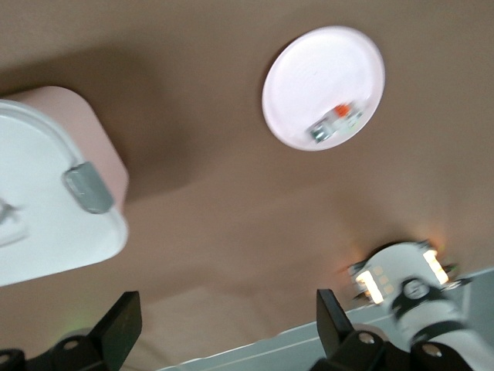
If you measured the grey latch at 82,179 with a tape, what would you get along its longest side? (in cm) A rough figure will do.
about 6 cm
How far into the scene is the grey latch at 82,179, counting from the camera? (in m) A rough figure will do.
about 0.34 m
